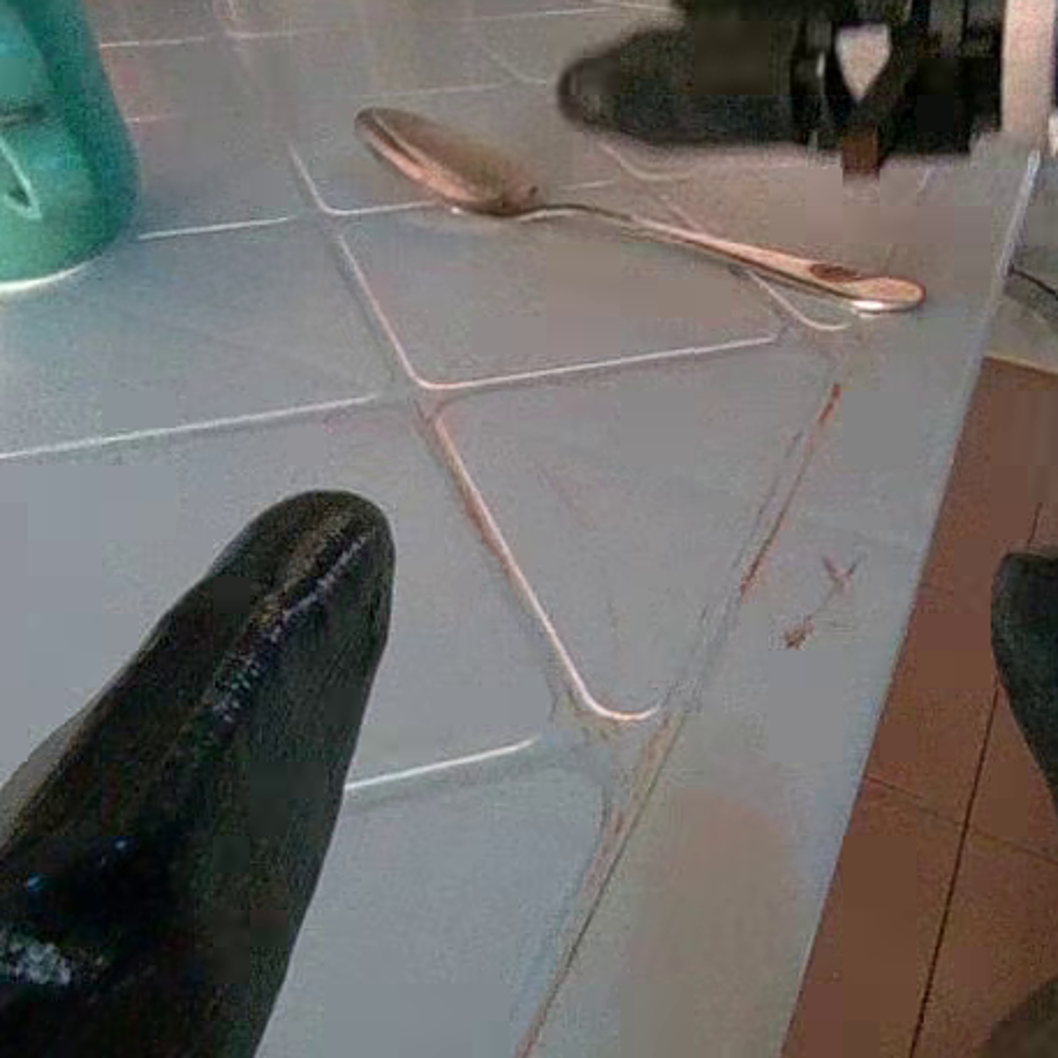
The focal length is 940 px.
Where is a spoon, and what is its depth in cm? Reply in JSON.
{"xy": [443, 160], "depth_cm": 30.3}
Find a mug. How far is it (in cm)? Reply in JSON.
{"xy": [5, 144], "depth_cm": 23.6}
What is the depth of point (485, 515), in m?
0.208
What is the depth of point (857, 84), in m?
0.227
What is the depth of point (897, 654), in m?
0.183
